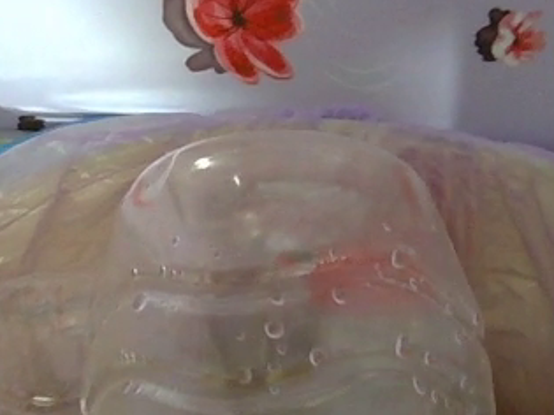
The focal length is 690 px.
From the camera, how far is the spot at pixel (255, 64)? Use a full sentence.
From where the picture was taken, the spot at pixel (255, 64) is about 0.458 meters away.
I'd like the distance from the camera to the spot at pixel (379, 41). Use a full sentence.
The estimated depth of the spot at pixel (379, 41) from the camera is 0.422 meters.
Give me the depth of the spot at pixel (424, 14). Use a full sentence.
The spot at pixel (424, 14) lies at roughly 0.399 meters from the camera.
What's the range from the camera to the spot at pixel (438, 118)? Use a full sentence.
The depth of the spot at pixel (438, 118) is 0.476 meters.
